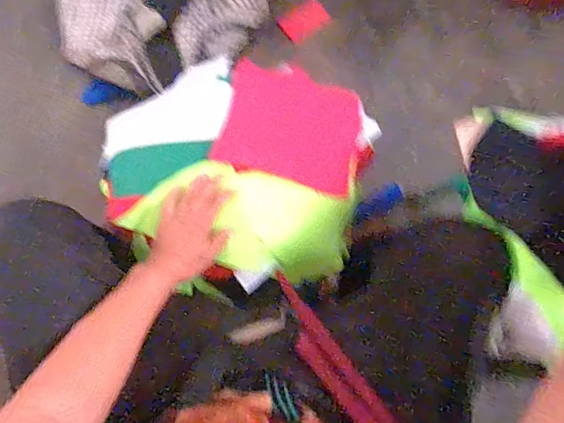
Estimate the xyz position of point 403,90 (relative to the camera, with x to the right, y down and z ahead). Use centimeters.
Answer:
(30.9, -31.4, 109.2)

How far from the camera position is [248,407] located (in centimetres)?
42.0

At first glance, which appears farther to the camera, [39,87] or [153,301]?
[39,87]

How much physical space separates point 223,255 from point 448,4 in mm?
1032

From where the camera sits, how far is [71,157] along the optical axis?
38.31 inches

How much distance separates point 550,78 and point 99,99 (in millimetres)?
1055

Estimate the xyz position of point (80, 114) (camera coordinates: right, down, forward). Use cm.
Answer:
(-48.0, -23.0, 95.3)

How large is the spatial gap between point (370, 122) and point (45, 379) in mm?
566

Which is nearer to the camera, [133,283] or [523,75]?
[133,283]

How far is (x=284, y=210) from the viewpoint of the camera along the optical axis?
60.9 cm

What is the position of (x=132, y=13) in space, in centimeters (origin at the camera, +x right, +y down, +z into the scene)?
(-36.6, -48.3, 97.5)

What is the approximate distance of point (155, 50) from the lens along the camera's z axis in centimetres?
94.5

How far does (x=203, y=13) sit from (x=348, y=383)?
0.86 metres

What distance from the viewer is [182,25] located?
94.4 centimetres

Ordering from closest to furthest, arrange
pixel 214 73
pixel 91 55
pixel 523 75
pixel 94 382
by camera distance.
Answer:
pixel 94 382, pixel 214 73, pixel 91 55, pixel 523 75

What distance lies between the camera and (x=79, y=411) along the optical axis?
1.249ft

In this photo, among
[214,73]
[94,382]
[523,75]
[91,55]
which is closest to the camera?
[94,382]

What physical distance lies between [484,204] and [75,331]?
0.51 metres

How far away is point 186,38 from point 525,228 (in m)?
0.78

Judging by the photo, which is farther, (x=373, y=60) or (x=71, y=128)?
(x=373, y=60)

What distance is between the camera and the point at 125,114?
2.173 ft

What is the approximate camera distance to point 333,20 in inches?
44.21

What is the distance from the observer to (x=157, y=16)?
973 mm
